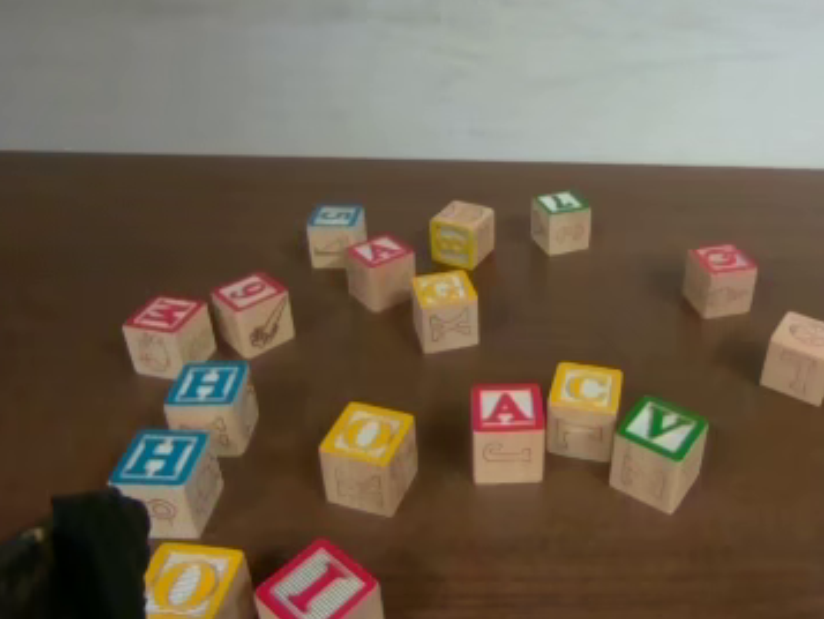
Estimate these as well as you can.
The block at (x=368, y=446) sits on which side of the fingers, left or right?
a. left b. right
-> a
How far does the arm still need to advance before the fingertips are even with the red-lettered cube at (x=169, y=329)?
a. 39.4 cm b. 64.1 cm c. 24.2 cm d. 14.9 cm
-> c
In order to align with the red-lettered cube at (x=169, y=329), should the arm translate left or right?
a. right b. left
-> b
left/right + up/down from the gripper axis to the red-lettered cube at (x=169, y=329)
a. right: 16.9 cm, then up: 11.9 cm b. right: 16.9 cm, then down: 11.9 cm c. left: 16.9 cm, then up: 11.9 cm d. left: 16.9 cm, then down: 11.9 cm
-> d
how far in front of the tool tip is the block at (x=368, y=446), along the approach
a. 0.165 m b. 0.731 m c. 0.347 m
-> a
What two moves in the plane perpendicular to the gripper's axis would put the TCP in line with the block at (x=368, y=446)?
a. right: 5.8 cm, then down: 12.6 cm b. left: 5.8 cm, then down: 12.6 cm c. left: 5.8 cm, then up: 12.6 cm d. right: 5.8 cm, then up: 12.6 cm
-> b
